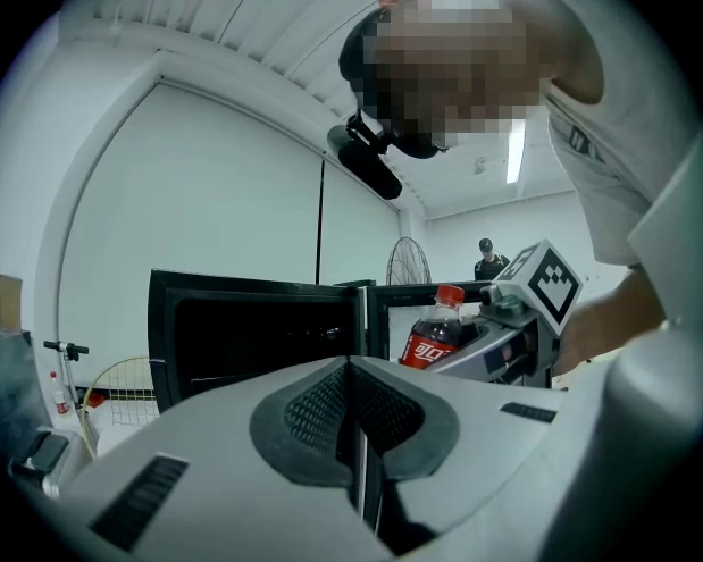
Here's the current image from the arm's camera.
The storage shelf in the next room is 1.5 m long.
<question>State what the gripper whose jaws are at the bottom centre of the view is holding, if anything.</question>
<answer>Its jaws look closed with nothing held between them.</answer>
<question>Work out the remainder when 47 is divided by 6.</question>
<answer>5</answer>
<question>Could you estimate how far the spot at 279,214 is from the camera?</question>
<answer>It's about 123 cm away.</answer>
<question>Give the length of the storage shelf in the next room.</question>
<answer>1.5 m</answer>
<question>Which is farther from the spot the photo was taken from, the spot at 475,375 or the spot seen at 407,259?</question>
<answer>It would be the spot seen at 407,259.</answer>
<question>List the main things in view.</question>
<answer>cola bottles, grippers, black-framed open box, wire fan, two people, ceiling light</answer>
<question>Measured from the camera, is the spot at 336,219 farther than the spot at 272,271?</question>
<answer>Yes.</answer>
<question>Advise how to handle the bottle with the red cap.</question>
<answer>Grip it gently around the body and keep it upright so it doesn't get squeezed or shaken.</answer>
